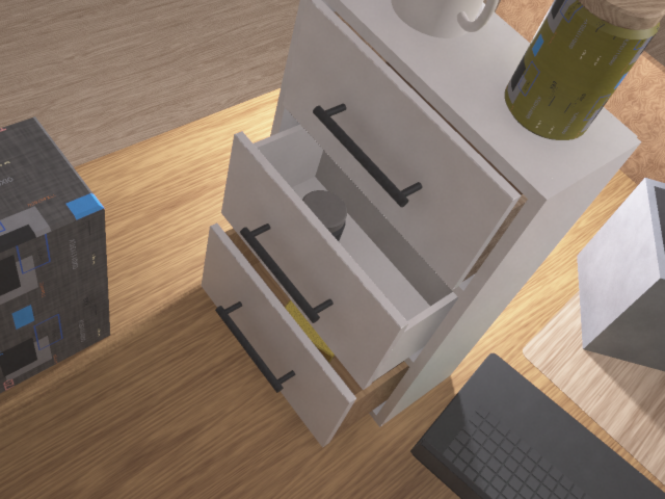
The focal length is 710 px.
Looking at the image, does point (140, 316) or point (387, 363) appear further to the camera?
point (140, 316)

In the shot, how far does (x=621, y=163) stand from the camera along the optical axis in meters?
0.709

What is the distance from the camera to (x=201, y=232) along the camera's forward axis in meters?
1.150

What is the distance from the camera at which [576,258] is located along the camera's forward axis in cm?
130.6

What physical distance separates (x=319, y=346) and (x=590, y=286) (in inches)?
19.97

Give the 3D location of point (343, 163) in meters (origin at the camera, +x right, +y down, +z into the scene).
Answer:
(0.012, -0.097, 0.804)

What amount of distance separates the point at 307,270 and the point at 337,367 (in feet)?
0.864

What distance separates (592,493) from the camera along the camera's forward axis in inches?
40.42

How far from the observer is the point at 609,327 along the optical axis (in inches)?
44.38

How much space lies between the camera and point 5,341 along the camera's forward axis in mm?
848

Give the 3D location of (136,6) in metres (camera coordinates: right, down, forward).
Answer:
(-0.657, -0.814, 2.389)

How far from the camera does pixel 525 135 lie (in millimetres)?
657

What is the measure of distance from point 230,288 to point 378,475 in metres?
0.330

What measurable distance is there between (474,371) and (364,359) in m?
0.361

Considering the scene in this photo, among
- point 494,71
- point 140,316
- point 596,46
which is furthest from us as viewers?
point 140,316

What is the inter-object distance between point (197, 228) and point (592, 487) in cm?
71.6

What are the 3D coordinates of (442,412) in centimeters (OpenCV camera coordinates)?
(16.2, 24.0, 104.9)

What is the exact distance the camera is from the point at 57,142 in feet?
6.503

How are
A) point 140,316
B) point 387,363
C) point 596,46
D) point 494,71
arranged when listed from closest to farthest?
1. point 596,46
2. point 494,71
3. point 387,363
4. point 140,316

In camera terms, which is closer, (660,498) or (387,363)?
(387,363)

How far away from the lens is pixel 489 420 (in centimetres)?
105.6

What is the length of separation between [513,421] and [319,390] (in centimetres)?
34.0
